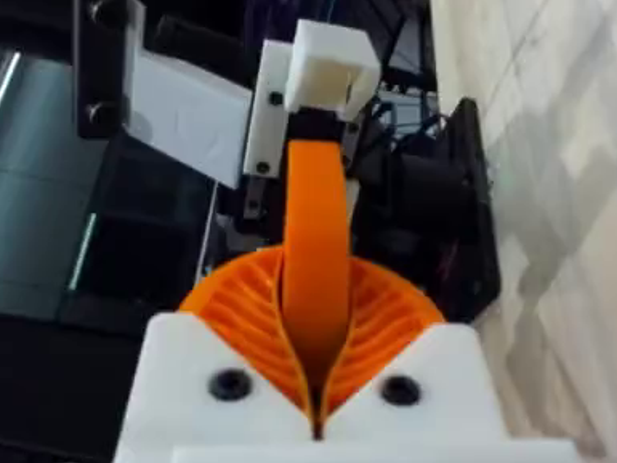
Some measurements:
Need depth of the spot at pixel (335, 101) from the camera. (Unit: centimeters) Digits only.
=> 27.1
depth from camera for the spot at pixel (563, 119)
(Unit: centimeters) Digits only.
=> 37.5
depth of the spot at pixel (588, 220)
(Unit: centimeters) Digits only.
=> 33.0
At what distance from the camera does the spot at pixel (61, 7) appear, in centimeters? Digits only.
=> 302.4
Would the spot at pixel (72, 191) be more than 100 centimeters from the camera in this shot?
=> Yes
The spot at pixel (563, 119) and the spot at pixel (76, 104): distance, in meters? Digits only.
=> 0.307
